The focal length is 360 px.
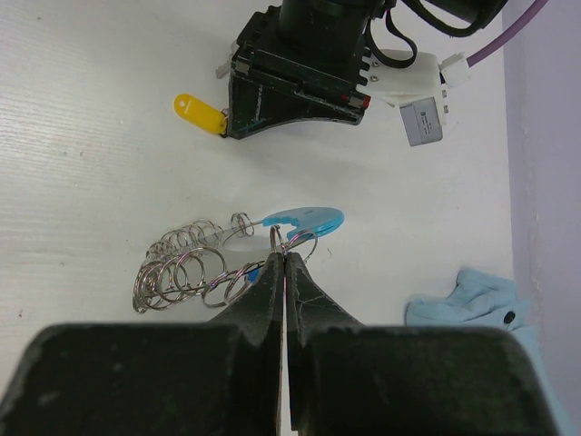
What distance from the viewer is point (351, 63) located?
0.235 meters

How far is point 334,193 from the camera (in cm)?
38.9

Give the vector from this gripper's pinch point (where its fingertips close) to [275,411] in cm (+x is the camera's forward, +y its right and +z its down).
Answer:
(-7.7, -0.1, 2.3)

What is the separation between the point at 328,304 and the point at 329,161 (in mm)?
310

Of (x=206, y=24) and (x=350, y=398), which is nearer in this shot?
(x=350, y=398)

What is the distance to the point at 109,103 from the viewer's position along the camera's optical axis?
0.899 ft

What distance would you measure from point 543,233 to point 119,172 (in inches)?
24.41

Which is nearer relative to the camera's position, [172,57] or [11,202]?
[11,202]

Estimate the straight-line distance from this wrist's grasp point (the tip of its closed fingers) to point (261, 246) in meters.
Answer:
0.185

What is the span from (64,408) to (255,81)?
24.2 centimetres

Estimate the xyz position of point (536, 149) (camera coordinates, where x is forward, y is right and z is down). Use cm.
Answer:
(58.7, 41.1, -11.7)

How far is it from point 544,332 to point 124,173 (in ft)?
2.094

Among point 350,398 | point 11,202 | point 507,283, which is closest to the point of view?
point 350,398

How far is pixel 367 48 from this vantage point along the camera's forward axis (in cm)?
24.5

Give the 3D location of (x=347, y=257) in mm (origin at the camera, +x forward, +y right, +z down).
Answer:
(390, 63, 42)

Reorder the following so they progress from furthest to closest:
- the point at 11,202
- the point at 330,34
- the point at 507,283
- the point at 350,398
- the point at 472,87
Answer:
1. the point at 472,87
2. the point at 507,283
3. the point at 11,202
4. the point at 330,34
5. the point at 350,398

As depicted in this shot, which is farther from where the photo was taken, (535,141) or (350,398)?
(535,141)

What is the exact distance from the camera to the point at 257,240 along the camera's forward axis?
331 millimetres

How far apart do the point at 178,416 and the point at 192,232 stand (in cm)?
28.0

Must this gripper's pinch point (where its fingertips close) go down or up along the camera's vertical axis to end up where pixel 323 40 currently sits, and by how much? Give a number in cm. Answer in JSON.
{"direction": "up", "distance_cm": 12.7}

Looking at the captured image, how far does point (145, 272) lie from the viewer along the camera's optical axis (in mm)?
275

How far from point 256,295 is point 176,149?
0.235 meters

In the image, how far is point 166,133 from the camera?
29.6cm

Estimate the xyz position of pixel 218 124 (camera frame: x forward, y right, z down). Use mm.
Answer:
(317, -64, -84)

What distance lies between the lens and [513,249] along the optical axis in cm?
58.3

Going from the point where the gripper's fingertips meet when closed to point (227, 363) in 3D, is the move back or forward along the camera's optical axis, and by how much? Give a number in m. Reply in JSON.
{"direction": "back", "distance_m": 0.117}

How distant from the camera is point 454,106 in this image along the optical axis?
0.527m
